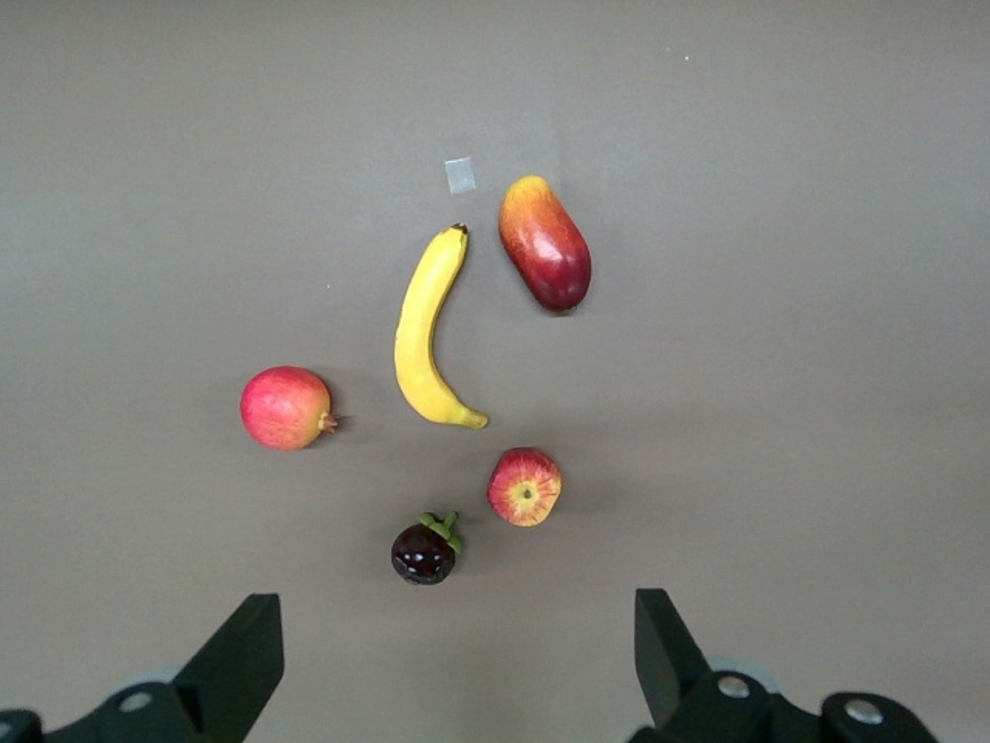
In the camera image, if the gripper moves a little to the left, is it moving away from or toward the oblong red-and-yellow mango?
away from
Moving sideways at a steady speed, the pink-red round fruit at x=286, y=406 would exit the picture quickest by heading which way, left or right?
left
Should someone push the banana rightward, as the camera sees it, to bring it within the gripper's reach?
yes
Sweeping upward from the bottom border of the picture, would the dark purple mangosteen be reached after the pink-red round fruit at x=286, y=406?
no
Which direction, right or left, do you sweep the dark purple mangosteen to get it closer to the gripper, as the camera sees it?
right
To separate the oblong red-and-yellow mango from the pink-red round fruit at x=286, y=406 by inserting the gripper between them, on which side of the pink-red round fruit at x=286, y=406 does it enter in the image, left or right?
right
